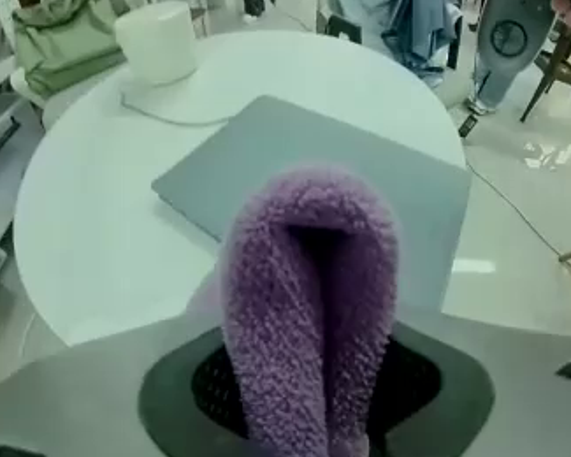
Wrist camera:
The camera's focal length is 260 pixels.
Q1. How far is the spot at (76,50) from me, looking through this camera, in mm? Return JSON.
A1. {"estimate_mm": 696}

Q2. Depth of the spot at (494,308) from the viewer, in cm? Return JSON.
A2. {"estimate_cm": 75.2}

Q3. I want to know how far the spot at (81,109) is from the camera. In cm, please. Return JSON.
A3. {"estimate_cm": 29.4}

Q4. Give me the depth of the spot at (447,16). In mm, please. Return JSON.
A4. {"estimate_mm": 581}

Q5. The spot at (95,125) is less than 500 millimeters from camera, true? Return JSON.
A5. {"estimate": true}

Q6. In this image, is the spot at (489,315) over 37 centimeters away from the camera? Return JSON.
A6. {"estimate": true}

